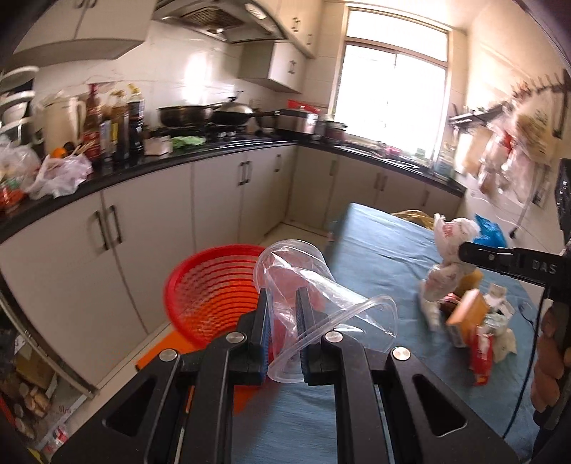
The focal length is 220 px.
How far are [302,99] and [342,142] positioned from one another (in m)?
0.676

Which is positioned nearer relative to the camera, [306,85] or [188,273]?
[188,273]

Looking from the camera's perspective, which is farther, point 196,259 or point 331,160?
point 331,160

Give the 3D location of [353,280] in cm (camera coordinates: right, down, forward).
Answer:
(11.0, 6.8, 33.0)

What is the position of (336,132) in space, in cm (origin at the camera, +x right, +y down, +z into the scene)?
(48.3, -96.5, 181.8)

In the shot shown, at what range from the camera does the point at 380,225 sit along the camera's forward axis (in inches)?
21.67

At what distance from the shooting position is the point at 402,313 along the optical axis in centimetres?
27.5

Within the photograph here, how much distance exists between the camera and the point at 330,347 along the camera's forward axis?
72 millimetres

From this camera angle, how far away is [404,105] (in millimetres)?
1650

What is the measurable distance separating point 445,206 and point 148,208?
74.31 inches

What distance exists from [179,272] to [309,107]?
75.56 inches

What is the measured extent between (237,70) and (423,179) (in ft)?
5.618

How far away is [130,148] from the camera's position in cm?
62.3

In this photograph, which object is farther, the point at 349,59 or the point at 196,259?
the point at 349,59

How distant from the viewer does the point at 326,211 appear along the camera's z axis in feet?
6.008

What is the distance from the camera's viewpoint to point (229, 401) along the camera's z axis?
0.162 feet

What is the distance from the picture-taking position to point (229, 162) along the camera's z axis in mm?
978

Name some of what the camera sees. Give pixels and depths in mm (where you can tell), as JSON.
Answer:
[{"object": "crushed clear plastic cup", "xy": [314, 293]}, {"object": "white bag", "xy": [450, 246], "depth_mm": 169}, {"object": "red mesh basket", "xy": [211, 289]}]
